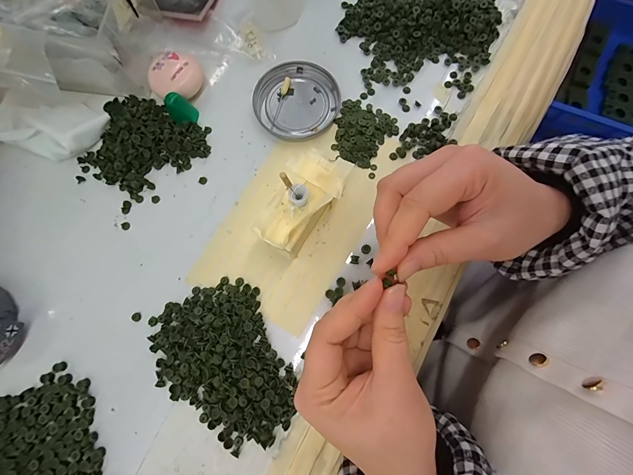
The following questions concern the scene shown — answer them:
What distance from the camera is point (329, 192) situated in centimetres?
23.7

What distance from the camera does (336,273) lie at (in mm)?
256

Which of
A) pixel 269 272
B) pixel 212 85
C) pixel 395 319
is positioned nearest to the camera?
pixel 395 319

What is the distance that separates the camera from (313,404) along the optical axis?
0.542 feet

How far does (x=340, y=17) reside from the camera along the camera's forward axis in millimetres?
313

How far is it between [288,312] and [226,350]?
5.5cm

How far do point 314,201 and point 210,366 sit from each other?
0.483 feet

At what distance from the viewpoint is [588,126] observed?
2.400 feet

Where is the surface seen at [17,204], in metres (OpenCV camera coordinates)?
(-0.270, -0.030, 0.277)

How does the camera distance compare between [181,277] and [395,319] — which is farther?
[181,277]

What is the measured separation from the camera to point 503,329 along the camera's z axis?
28.2 centimetres

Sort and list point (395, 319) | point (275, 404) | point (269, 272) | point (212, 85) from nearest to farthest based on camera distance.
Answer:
1. point (395, 319)
2. point (275, 404)
3. point (269, 272)
4. point (212, 85)

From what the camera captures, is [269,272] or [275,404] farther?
[269,272]

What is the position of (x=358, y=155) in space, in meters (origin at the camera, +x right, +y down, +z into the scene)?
(0.038, -0.074, 0.276)

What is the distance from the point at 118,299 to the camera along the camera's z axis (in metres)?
0.258

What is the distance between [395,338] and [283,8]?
31.2 centimetres

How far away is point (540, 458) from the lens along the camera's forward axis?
17.9cm

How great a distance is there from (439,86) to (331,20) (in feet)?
0.433

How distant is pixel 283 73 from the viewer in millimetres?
296

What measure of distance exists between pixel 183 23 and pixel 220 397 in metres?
0.344

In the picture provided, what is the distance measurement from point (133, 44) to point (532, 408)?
448 mm

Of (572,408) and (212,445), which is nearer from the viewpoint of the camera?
(572,408)

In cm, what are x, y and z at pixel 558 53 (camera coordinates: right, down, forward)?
(23.1, -17.6, 29.3)
